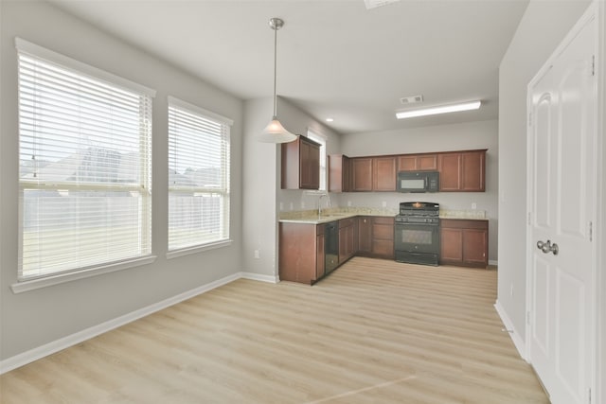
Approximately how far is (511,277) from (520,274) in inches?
12.3

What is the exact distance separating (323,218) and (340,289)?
140 centimetres

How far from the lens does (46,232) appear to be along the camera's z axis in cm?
232

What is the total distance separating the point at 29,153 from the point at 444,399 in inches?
134

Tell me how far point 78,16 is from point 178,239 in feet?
7.67

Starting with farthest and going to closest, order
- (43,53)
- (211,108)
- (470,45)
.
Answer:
(211,108), (470,45), (43,53)

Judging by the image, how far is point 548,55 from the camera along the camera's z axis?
184 centimetres

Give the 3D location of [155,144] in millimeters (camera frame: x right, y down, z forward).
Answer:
(-1633, -641, 3203)

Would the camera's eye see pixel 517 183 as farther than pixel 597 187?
Yes

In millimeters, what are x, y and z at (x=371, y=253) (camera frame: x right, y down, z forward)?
(1458, 1086, 6133)

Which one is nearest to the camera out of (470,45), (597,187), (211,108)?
(597,187)

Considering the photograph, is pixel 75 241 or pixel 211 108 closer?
pixel 75 241

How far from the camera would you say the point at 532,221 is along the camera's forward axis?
2.08m

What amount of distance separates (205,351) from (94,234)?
1.49 metres

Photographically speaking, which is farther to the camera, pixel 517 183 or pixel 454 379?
pixel 517 183

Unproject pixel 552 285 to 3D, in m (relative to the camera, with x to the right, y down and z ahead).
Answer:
(1.51, 0.50, 1.74)

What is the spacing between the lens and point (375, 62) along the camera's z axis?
3283 millimetres

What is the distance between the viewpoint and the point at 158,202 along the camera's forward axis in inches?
127

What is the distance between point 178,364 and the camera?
2.18 meters

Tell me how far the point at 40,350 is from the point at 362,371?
8.17 feet

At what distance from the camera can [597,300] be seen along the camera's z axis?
4.07ft

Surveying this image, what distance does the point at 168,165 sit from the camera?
11.0 feet

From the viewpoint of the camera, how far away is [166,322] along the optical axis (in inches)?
115
